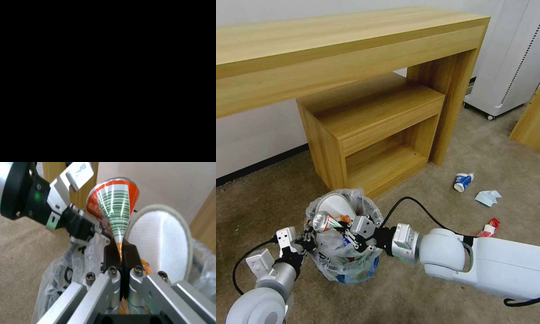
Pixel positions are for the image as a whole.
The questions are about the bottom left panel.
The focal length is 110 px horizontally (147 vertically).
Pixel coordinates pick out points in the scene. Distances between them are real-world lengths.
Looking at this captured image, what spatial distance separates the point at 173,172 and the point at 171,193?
94 millimetres

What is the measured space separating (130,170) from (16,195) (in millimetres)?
818

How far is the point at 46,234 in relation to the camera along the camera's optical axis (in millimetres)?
614

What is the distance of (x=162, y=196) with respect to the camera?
758mm

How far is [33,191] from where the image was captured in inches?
5.58

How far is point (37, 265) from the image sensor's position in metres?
0.502

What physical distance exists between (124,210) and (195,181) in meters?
0.764

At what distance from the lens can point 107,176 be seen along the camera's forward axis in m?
0.919

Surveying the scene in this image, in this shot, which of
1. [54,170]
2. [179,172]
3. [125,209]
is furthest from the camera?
[179,172]

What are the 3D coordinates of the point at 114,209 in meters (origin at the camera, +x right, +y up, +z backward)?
(0.007, 0.027, -0.120)

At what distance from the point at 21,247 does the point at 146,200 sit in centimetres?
82.0

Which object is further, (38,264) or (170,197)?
(170,197)

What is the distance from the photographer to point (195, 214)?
698mm

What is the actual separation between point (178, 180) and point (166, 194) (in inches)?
3.46

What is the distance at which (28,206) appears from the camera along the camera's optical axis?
0.475ft

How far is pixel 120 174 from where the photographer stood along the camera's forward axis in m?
0.852

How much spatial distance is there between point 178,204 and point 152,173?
0.781 feet

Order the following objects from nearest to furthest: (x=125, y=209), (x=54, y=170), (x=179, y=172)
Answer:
1. (x=125, y=209)
2. (x=54, y=170)
3. (x=179, y=172)

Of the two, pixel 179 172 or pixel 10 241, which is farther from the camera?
pixel 179 172

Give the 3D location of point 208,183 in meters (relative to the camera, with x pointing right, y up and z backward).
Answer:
(0.575, 0.250, -0.616)

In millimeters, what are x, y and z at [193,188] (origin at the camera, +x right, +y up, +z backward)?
(524, 247, -655)

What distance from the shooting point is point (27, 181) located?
0.133 metres
